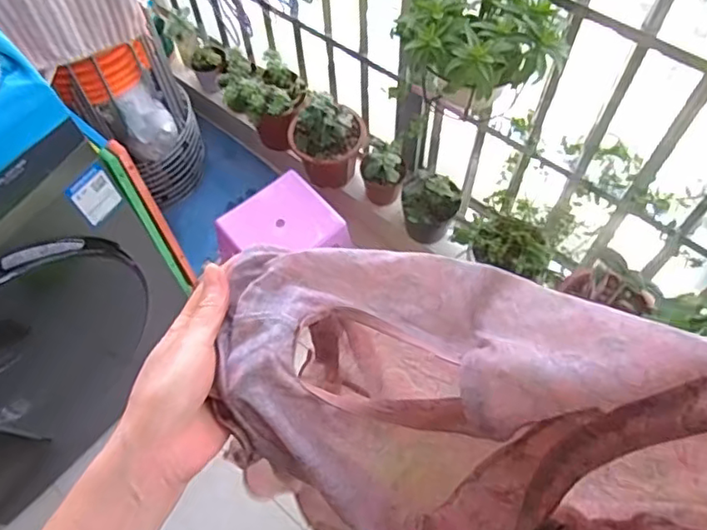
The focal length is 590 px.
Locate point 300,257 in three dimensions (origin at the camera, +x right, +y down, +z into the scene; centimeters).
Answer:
(-3.7, -0.5, 41.1)

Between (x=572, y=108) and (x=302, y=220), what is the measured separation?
2.038ft

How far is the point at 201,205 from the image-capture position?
158.8 cm

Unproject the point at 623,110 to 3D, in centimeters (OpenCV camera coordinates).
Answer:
(45.9, -26.4, 101.3)

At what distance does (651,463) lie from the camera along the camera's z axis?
0.353 meters

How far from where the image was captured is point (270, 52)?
1.491m

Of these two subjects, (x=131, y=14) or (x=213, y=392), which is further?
(x=131, y=14)

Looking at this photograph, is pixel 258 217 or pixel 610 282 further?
pixel 258 217

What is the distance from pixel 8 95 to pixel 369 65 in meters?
0.765

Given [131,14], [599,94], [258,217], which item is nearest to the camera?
[599,94]

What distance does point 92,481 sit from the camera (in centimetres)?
32.5

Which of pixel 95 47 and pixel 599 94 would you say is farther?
pixel 95 47

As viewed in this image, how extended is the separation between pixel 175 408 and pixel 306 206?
105.4 cm

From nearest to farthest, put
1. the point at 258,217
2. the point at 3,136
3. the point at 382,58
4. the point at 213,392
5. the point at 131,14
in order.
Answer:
1. the point at 213,392
2. the point at 3,136
3. the point at 131,14
4. the point at 382,58
5. the point at 258,217

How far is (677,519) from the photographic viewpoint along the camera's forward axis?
36.4cm

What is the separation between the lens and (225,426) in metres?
0.373

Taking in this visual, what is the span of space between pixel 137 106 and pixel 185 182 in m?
0.360

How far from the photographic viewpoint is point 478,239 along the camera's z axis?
128.1 centimetres

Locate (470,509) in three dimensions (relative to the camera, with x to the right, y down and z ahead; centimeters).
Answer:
(8.1, 16.9, 42.4)

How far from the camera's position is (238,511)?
127.7 cm

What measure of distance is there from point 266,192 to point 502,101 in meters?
0.571

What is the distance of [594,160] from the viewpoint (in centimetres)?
109.3

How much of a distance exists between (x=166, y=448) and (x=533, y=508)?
0.250m
